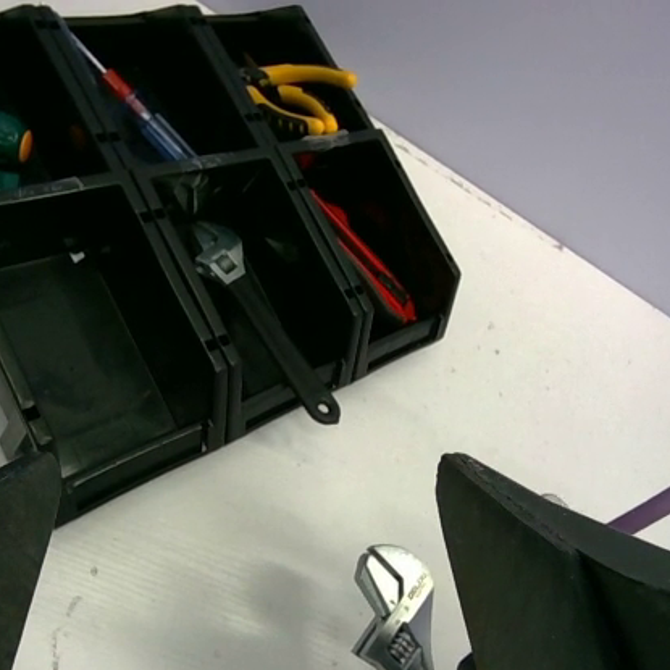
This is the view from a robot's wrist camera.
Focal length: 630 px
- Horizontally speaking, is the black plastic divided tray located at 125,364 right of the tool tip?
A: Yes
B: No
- B: No
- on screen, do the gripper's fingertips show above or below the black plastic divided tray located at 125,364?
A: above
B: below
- B: below
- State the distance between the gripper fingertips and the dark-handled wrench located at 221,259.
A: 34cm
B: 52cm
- A: 34cm
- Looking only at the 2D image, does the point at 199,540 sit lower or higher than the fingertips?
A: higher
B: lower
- B: lower
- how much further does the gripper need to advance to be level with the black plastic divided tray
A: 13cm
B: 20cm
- B: 20cm
